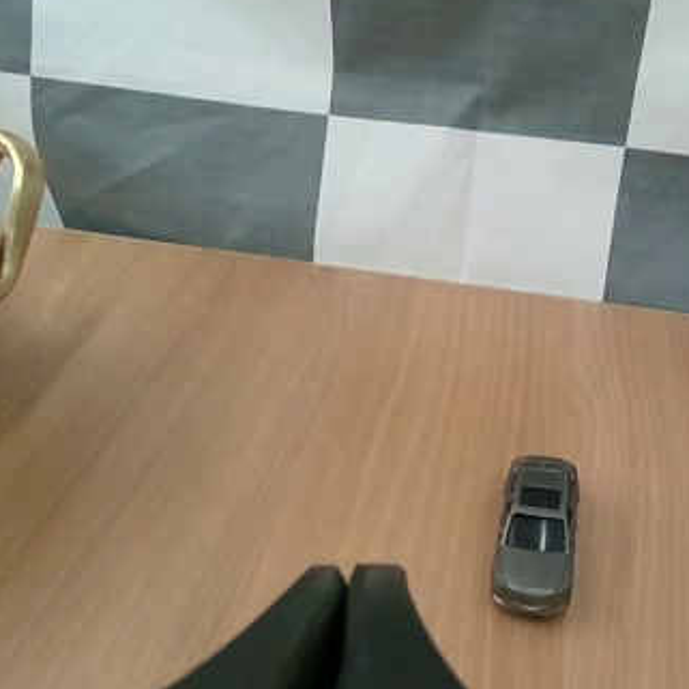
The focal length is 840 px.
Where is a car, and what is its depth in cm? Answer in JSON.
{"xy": [535, 556], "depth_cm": 27.0}
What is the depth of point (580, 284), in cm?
44.4
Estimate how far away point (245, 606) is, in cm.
26.6
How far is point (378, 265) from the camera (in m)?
0.450
